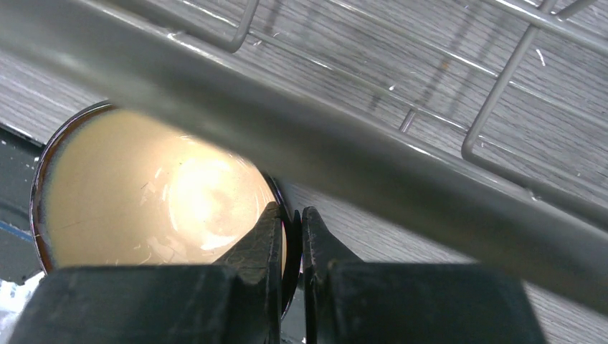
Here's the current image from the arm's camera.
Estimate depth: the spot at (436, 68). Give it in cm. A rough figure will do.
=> About 17 cm
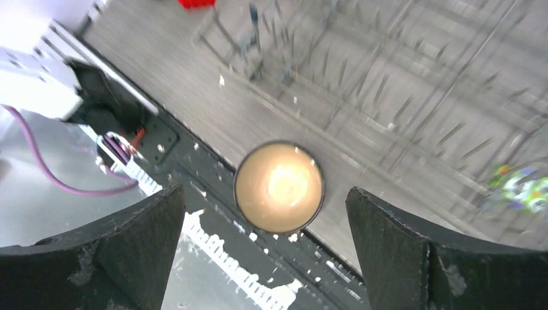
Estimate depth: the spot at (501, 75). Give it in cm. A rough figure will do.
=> About 37 cm
